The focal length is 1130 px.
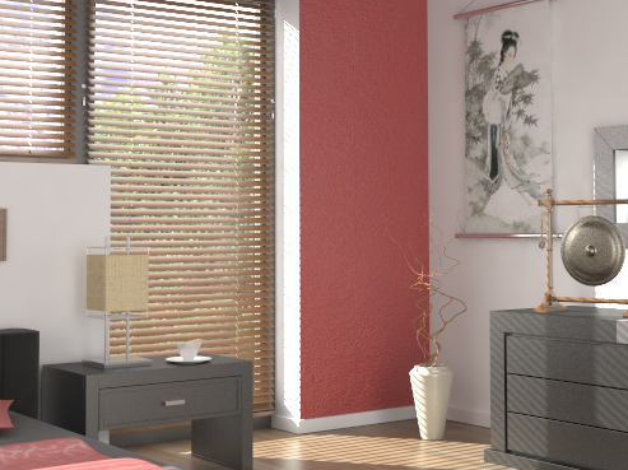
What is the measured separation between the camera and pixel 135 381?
13.7 ft

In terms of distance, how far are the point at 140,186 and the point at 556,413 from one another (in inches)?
79.8

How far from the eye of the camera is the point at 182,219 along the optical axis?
5.11m

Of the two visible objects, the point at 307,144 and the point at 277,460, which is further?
the point at 307,144

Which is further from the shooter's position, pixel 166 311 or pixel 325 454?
pixel 166 311

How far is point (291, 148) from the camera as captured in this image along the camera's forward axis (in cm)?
532

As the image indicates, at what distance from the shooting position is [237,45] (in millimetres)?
5346

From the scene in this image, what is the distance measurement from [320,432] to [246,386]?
3.07 feet

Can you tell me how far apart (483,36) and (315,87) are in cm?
85

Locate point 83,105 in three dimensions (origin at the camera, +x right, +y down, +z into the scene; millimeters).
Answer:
(-988, -558, 4849)

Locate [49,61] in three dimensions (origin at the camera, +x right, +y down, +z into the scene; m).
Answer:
(-1.11, -0.73, 4.74)

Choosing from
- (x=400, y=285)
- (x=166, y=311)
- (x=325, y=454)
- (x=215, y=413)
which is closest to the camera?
(x=215, y=413)

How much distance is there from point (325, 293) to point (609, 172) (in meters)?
1.44

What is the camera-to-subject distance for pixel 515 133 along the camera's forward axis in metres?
5.20

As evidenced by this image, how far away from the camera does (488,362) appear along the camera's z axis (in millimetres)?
5387

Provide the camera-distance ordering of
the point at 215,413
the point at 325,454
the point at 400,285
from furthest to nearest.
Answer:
1. the point at 400,285
2. the point at 325,454
3. the point at 215,413

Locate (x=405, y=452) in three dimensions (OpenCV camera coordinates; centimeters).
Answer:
(39, 91, 479)

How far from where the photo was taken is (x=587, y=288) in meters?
4.88

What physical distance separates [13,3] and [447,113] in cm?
215

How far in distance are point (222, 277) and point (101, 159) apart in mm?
807

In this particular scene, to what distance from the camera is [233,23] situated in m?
5.33

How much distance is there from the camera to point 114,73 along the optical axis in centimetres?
492
